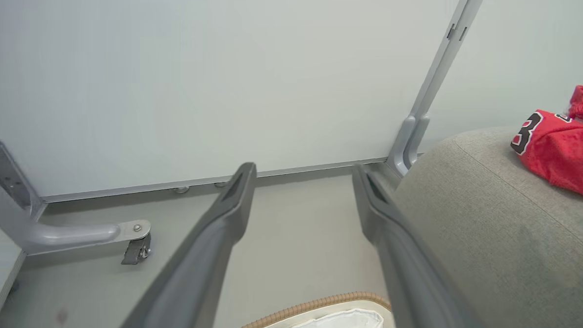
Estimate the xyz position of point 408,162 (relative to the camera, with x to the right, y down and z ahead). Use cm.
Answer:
(41.3, -0.7, 83.1)

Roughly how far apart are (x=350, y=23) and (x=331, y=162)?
15.43 inches

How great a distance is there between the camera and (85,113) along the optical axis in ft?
1.447

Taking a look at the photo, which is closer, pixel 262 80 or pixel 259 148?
pixel 262 80

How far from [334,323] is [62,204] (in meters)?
0.705

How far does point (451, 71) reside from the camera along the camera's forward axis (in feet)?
2.216

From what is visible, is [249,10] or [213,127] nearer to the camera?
[249,10]

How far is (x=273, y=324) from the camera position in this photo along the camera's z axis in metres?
0.343

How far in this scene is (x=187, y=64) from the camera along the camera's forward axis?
446 mm

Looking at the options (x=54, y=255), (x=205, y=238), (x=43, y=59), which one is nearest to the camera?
(x=205, y=238)

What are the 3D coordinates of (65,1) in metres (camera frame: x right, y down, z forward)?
(-0.337, -0.241, 0.333)

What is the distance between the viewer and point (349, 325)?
39.0cm

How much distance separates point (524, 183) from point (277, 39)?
49.5 cm

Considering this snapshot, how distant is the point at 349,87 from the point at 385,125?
0.680 ft

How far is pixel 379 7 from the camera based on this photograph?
0.494 metres

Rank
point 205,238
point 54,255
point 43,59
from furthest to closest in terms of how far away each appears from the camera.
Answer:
point 54,255 → point 43,59 → point 205,238

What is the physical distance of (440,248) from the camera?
1.453ft

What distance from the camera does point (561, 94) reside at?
94.9 centimetres

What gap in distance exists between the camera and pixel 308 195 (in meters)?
0.739

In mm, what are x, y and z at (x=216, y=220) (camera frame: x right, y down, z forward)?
(-23, 17, 75)

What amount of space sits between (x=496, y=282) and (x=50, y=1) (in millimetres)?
794

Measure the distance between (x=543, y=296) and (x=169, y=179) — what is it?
722 millimetres
